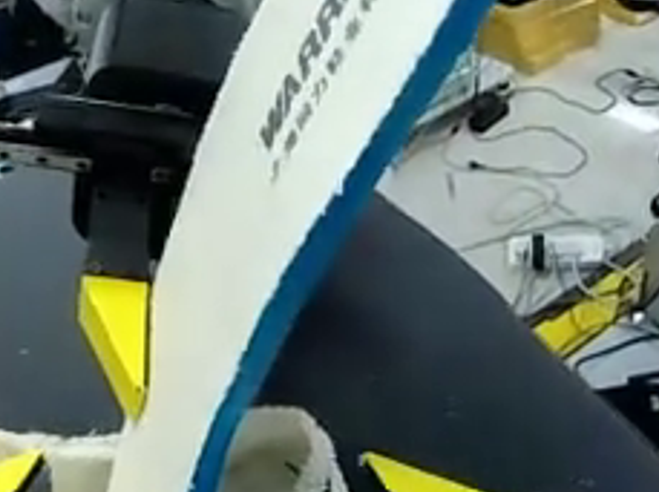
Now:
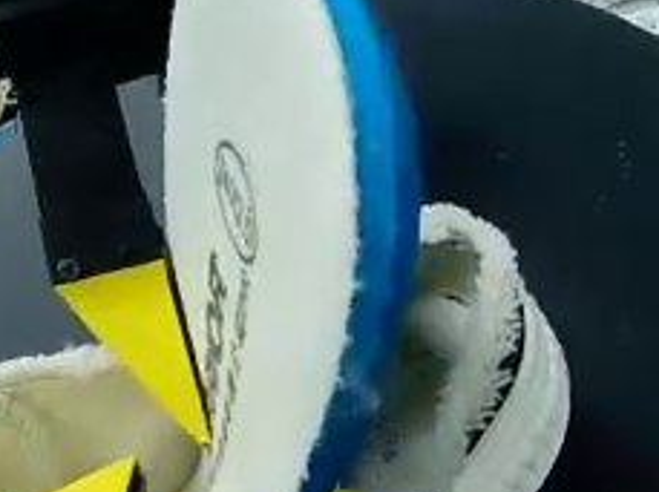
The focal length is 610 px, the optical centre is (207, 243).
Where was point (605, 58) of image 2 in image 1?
[475, 328]
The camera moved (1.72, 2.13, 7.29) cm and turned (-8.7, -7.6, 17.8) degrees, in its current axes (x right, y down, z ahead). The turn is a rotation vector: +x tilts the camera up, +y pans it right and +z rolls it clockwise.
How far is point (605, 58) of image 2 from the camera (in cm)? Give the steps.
Same point in image 1: (475, 328)
Lens distortion: too large to triangulate
Depth ≈ 18.0 cm
